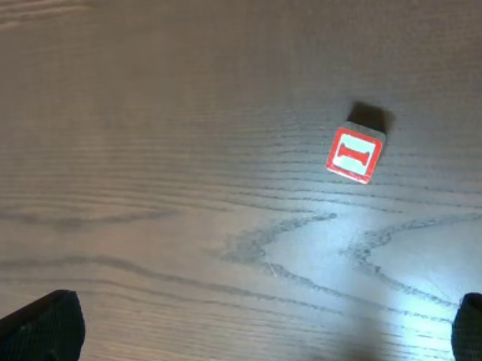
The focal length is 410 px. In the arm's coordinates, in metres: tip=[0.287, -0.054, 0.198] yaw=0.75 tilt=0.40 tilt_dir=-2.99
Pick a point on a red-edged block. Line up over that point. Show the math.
Red-edged block: at (356, 149)
Where the gripper would land: (356, 163)
Error right in the image ≈ -0.001 m
Error up in the image ≈ 0.009 m
Image right, in the arm's axes = (cos(yaw), sin(yaw)) = (cos(0.75), sin(0.75)) = (0.732, 0.682)
Image up, in the arm's axes = (-sin(yaw), cos(yaw)) = (-0.682, 0.732)
Move = error right × image right + error up × image up = -0.001 × (0.732, 0.682) + 0.009 × (-0.682, 0.732) = (-0.007, 0.006) m
Target = tip + move = (0.287, -0.054) + (-0.007, 0.006) = (0.280, -0.048) m
Distance to move = √((-0.007)² + 0.006²) = 0.009 m
Lined up before the move (within 0.02 m)? 0.009 < 0.02, so yes
